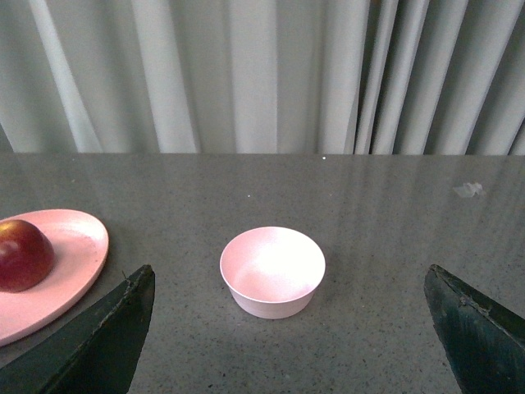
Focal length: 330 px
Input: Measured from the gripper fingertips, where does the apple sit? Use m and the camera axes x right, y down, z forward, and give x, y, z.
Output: [-0.282, 0.040, 0.271]
